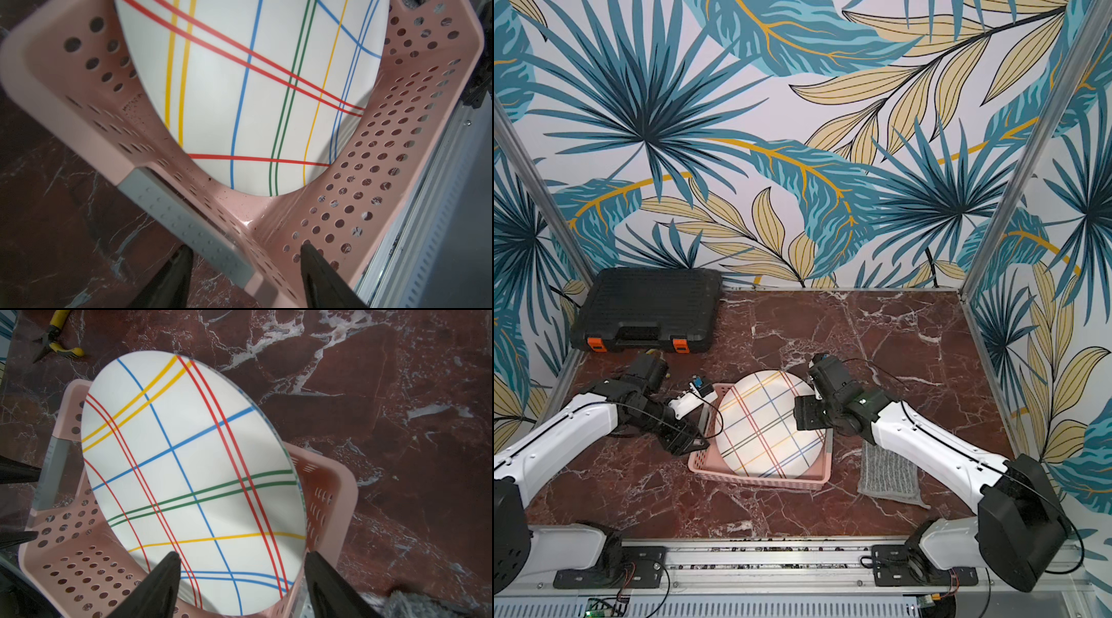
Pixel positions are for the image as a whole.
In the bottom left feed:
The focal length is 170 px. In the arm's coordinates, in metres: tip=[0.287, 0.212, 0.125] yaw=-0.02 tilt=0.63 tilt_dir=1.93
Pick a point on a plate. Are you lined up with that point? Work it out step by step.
Plate: pixel (192, 470)
Where the gripper would land if lowered vertically: (254, 541)
Gap right in the image ≈ -0.048 m
Gap up in the image ≈ 0.048 m
Image right, in the arm's axes = (cos(yaw), sin(yaw)) = (cos(-0.02), sin(-0.02)) = (1.000, -0.020)
Image up, in the arm's axes = (-sin(yaw), cos(yaw)) = (0.020, 1.000)
Move = gap right × image right + gap up × image up = -0.048 × (1.000, -0.020) + 0.048 × (0.020, 1.000) = (-0.047, 0.049) m
Target = tip + move = (0.287, 0.212) + (-0.047, 0.049) = (0.240, 0.261) m
Distance to move = √((-0.047)² + 0.049²) = 0.068 m
Lined up (within 0.02 m)? 0.068 ≥ 0.02, so no
